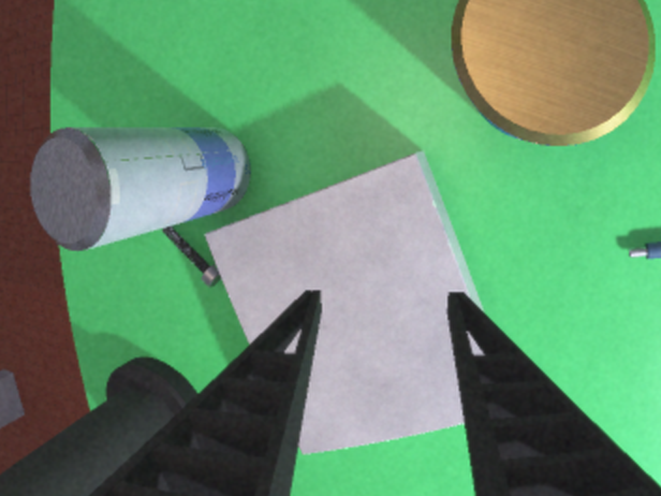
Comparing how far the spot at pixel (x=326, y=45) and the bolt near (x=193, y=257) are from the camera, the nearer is the spot at pixel (x=326, y=45).
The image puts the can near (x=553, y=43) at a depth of 14.4 cm.
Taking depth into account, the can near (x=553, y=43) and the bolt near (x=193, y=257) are 25.6 cm apart.
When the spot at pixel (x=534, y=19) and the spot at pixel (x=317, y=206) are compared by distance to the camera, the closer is the spot at pixel (x=534, y=19).
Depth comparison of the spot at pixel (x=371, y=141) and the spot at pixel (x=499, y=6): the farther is the spot at pixel (x=371, y=141).
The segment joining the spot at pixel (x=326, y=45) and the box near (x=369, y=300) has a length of 14.8 cm.
